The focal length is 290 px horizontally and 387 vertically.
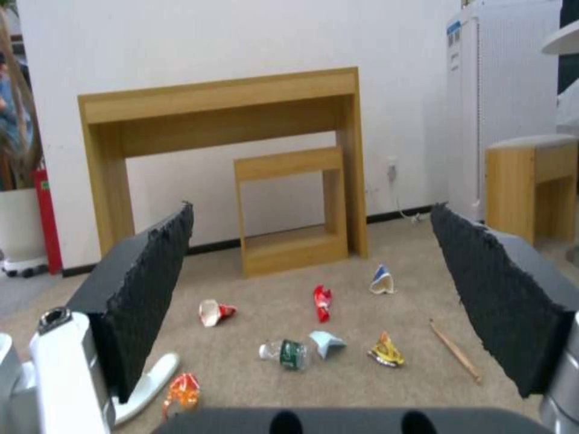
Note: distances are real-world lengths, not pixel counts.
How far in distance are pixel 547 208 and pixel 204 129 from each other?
1.981m

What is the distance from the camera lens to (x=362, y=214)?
159.5 centimetres

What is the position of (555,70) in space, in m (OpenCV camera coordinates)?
(1.632, -0.674, 1.746)

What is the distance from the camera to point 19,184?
2.187 m

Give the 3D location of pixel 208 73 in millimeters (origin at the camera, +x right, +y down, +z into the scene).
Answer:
(-574, -759, 2031)

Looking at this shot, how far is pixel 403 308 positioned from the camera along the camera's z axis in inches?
43.08

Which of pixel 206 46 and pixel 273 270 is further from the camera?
pixel 206 46

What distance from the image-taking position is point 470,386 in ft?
2.376

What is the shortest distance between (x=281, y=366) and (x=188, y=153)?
154.4cm

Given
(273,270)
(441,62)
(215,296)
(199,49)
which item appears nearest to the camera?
(215,296)

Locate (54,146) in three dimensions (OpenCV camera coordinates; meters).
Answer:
(-1.592, -0.354, 1.924)

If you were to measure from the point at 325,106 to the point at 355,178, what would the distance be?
0.471 m

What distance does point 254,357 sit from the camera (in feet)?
3.076

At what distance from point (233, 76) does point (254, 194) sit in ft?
2.148

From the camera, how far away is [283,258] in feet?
5.207

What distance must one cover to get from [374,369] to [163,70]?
6.395 ft

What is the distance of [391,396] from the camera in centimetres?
72.7

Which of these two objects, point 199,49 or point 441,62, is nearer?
point 199,49

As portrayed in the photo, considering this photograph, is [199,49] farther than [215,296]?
Yes

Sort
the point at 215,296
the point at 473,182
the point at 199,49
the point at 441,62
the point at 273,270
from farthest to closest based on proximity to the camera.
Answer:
the point at 441,62, the point at 199,49, the point at 473,182, the point at 273,270, the point at 215,296

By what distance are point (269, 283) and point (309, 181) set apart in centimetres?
90.7

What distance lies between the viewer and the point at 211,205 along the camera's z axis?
212.1 cm

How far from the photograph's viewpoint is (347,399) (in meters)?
0.734
